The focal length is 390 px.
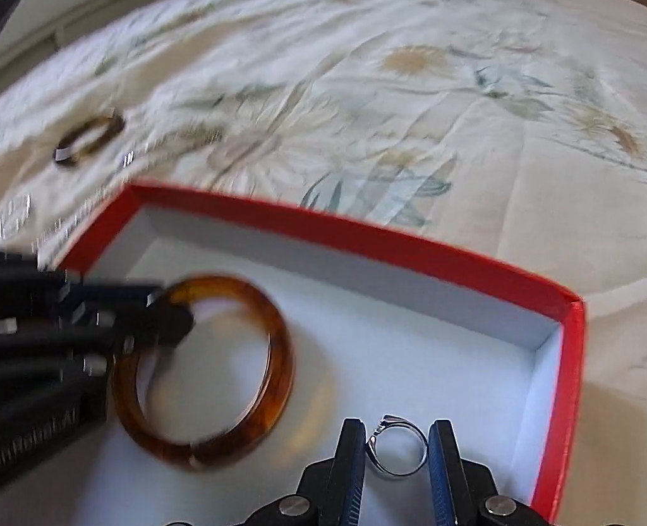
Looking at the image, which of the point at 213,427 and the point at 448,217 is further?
the point at 448,217

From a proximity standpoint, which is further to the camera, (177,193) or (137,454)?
(177,193)

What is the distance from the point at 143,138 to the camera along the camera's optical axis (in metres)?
0.273

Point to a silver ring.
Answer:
(395, 452)

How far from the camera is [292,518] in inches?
2.60

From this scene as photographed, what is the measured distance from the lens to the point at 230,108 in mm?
278

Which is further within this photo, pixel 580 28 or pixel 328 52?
pixel 580 28

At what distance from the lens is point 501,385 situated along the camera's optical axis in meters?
0.125

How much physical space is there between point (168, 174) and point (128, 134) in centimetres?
10.5

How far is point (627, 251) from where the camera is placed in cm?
15.4

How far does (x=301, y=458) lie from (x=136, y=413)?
6.6cm

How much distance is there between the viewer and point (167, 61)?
37.5cm

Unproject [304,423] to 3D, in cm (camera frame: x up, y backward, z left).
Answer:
(-5.5, -12.7, 0.8)

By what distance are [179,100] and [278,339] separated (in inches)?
10.29

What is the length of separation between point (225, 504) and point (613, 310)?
17.7cm

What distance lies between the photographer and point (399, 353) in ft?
0.456

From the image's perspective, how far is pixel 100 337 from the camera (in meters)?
0.113

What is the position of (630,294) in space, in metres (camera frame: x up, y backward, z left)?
(-0.009, -0.139, -0.140)
